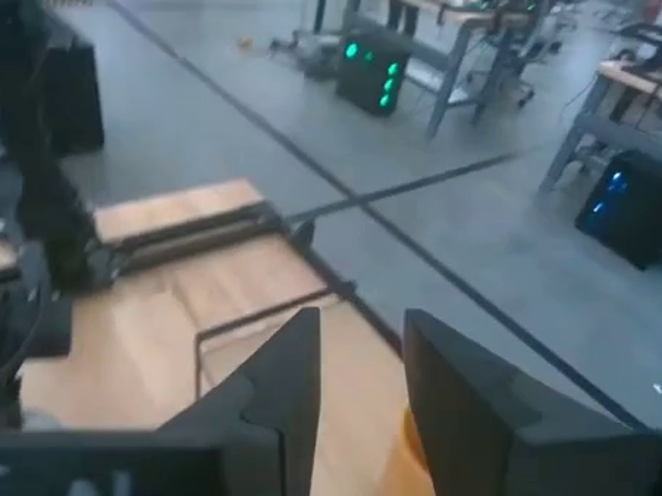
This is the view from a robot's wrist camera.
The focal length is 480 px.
Measured in 3D, the distance from the point at (628, 241) to the point at (74, 49) is 3.05 metres.
The real-world distance between the point at (178, 226) and the point at (477, 336) is approximately 1.54 metres.
The point at (178, 226) lies at roughly 0.86 metres from the camera.
The point at (628, 241) sits 2.70 metres from the camera.
Taking the point at (102, 43) as the reference, the point at (297, 18) is farther away by 1.17 metres.
Looking through the camera, the point at (131, 13) is about 4.67 metres away.
The vector from the point at (297, 18) to the point at (102, 43) has a length of 2.07 metres.
